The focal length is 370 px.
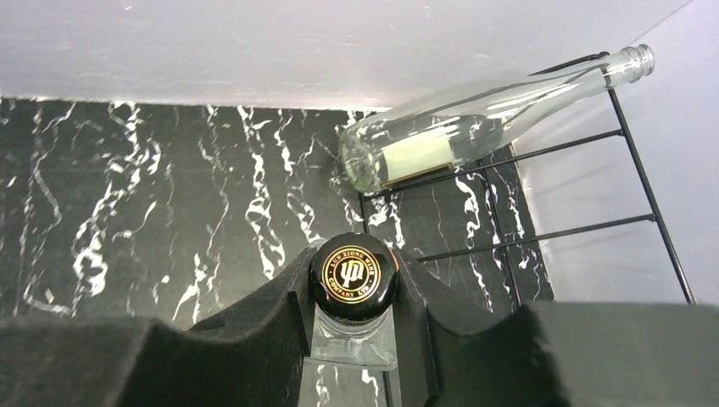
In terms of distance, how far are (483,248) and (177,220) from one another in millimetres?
368

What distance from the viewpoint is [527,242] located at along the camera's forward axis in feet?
1.677

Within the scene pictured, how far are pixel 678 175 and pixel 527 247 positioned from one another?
0.187m

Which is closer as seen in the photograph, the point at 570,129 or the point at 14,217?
the point at 14,217

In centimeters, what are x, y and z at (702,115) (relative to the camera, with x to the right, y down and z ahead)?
(35.4, -9.5, 37.6)

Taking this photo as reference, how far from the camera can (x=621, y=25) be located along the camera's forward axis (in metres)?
0.414

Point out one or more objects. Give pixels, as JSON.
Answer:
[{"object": "long clear bottle", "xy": [474, 126]}, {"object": "clear square wine bottle", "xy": [355, 335]}, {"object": "black wire wine rack", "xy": [580, 228]}]

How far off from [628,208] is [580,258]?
0.315ft

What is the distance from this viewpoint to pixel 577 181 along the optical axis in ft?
1.677

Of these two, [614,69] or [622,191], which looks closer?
[614,69]

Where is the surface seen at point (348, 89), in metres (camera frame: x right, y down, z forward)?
(-0.014, -0.151, 0.470)

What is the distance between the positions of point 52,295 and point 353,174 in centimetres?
30.0

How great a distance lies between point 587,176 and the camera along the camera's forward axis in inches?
19.55

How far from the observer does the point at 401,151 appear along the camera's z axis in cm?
41.1

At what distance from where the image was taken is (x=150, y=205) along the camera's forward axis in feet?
1.212

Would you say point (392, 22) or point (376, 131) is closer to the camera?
point (392, 22)

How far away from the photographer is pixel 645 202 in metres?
0.426

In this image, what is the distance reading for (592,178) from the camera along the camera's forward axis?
0.489 meters
